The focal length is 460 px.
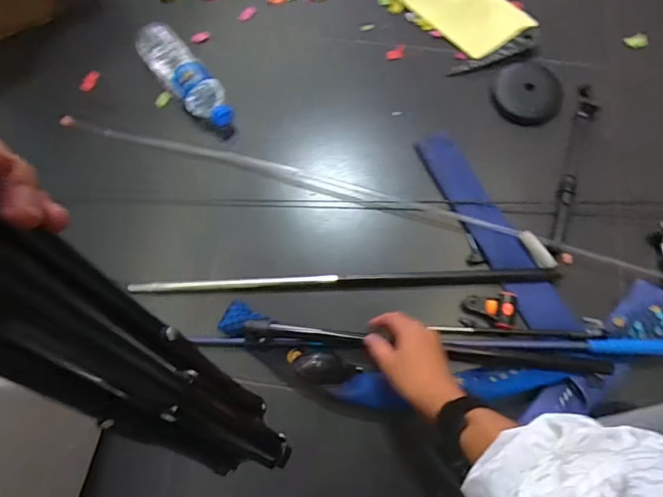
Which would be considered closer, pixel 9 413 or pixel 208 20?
pixel 9 413

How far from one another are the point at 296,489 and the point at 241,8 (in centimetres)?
78.4

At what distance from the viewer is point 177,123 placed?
0.76 metres

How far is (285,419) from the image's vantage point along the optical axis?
0.61m

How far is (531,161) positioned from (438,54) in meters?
0.23

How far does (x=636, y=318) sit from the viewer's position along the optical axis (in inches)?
24.09

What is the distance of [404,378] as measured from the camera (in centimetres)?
48.1

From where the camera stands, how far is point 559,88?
0.73 meters

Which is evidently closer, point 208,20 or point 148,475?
point 148,475

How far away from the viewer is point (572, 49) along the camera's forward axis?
0.80m

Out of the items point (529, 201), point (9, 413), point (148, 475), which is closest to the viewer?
point (9, 413)

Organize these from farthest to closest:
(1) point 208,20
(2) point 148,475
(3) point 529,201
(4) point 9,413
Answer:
(1) point 208,20 > (3) point 529,201 > (2) point 148,475 > (4) point 9,413

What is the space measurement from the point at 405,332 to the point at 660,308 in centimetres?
36.8

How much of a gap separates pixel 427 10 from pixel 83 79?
599mm

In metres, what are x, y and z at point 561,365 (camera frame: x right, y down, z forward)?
(0.305, 0.155, 0.609)

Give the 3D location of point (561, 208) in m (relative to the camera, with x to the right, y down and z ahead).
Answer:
(0.333, -0.058, 0.666)

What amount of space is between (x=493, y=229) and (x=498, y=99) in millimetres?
226

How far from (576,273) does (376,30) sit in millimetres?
525

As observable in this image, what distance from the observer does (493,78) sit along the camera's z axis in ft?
2.44

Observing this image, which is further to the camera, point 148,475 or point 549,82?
point 549,82

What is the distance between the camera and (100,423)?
22.1 cm

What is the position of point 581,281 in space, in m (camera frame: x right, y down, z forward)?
(0.393, 0.051, 0.720)

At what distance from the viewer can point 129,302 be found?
225 mm
